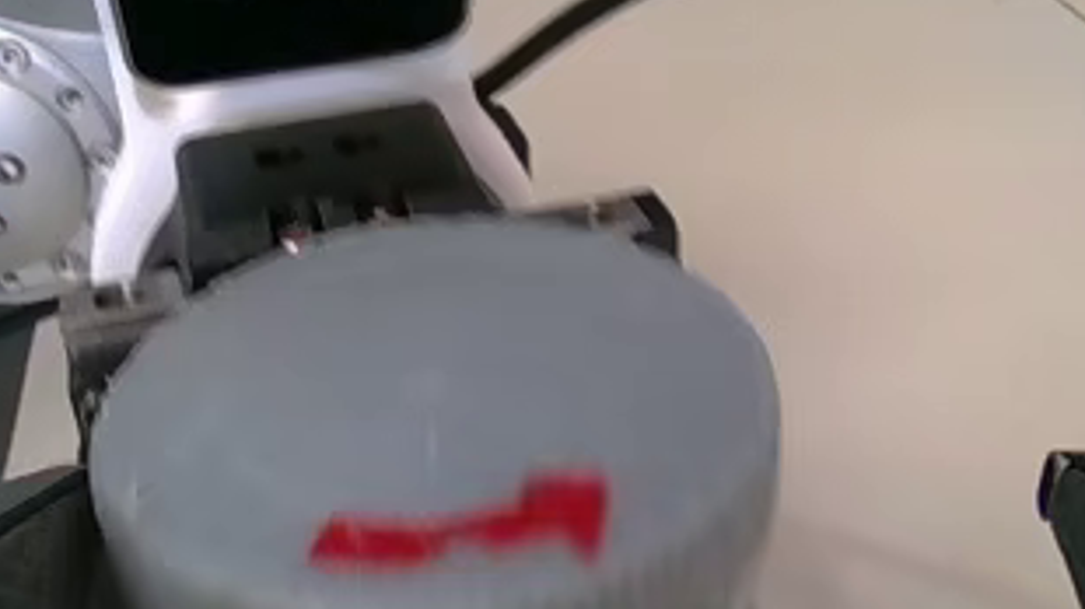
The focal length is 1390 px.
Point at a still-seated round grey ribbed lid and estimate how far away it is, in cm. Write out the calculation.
Location: (435, 470)
Edges: (92, 469), (775, 469)
Apparent span = 775 − 92 = 683 px
True span ≈ 4.4 cm
Depth = focal length × true span / apparent span = 1390 × 4.4 / 683 = 9.0 cm
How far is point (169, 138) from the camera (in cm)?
17.4
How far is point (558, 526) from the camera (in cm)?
8.0
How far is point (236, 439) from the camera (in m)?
0.09
